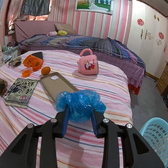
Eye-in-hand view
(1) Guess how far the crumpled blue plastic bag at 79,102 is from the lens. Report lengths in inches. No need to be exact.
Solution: 4 in.
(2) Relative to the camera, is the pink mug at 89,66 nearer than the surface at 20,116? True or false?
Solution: False.
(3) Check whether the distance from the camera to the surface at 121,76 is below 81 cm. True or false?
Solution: True.
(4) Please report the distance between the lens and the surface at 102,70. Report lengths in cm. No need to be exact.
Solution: 35 cm.
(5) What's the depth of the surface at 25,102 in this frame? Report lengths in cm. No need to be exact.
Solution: 16 cm.
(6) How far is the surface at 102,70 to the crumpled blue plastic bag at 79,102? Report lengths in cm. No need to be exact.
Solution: 27 cm.
